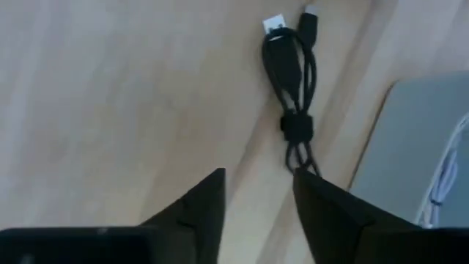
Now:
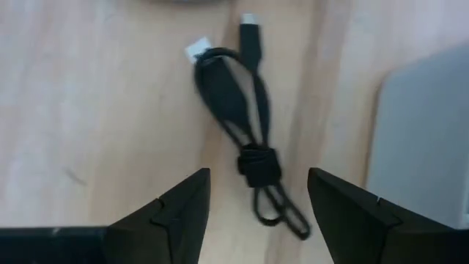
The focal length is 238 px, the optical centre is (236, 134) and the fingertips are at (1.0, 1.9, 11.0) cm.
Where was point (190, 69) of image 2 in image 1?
[264, 38]
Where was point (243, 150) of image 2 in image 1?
[287, 112]
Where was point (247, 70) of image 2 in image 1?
[302, 52]
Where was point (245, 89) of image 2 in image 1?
[299, 65]
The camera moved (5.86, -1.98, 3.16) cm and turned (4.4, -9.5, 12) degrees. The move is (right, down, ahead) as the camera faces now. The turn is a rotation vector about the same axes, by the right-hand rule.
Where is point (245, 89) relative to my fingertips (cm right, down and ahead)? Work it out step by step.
Same point in image 1: (299, 65)
Lens distortion: small
Corrected for the turn = (299, 65) rotated by (-4.4, 9.5, -12) degrees = (327, 65)
Shift in x = 327 - 245 = 82 px
Pixels from centre = 327 - 236 = 91 px
Depth = (focal length × move right - pixels from centre × move ahead) / shift = (238 × 5.86 - 91 × 3.16) / 82 = (1394.68 - 287.56) / 82 = 1107.12 / 82 = 13.5 cm
Right of the camera = (x - centre x) × depth / focal length = (245 - 236) × 13.5 / 238 = 0.5 cm
Down from the camera = (y - centre y) × depth / focal length = (89 - 134) × 13.5 / 238 = -2.6 cm
From the fingertips = (right, down, depth) - fingertips = (0.5, -2.6, 13.5) - (1.0, 1.9, 11.0) = (-0.5, -4.5, 2.5) cm
Is that point where the fingertips would close? no
